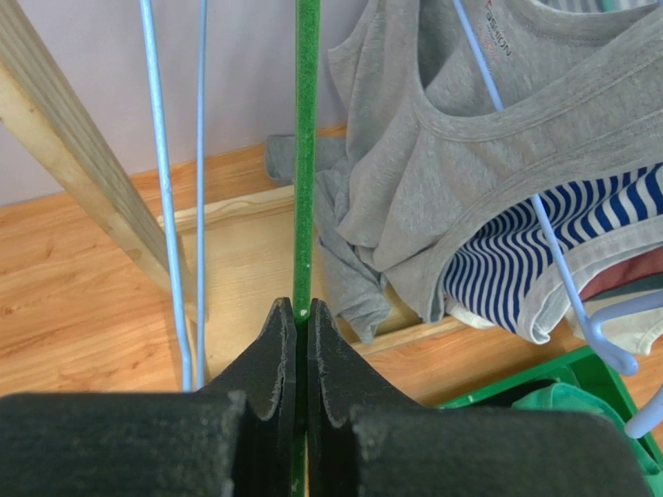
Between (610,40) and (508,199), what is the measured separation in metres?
0.092

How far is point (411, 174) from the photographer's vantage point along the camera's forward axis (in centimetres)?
34.6

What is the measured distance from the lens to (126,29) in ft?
1.355

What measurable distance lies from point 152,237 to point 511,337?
49.0cm

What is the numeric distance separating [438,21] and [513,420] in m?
0.314

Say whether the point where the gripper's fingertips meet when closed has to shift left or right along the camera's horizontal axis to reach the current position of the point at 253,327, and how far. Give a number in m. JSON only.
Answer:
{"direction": "left", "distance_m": 0.093}

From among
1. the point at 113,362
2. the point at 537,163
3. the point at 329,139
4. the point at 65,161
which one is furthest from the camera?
the point at 329,139

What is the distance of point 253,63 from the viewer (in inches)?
20.23

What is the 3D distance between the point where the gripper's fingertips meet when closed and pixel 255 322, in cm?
44.4

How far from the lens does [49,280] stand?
0.567m

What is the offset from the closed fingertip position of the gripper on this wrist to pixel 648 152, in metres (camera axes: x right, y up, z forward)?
(0.126, 0.056, 0.023)

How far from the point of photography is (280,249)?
24.16 inches

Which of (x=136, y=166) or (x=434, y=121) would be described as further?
(x=136, y=166)

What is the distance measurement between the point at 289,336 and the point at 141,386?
1.674ft

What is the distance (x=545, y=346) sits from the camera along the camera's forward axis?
61.0 centimetres

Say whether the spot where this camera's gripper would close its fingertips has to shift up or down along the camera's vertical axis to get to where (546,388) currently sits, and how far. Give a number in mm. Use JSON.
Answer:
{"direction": "down", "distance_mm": 128}

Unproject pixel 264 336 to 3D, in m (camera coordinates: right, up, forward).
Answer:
(-0.016, -0.021, 0.106)

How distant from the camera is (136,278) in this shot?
58.2 centimetres

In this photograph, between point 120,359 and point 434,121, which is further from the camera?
point 120,359

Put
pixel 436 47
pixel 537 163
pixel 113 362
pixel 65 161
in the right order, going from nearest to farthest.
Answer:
pixel 65 161
pixel 537 163
pixel 436 47
pixel 113 362

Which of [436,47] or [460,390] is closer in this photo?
[436,47]

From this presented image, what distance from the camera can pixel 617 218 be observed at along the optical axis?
239mm

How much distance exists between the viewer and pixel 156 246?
33.8 centimetres

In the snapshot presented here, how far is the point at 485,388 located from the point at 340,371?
49.8 centimetres

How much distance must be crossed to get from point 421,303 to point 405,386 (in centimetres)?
21.1

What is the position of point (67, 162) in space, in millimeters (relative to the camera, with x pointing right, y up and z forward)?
(-124, 40, 202)

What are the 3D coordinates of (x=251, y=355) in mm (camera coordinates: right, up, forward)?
(-17, -23, 93)
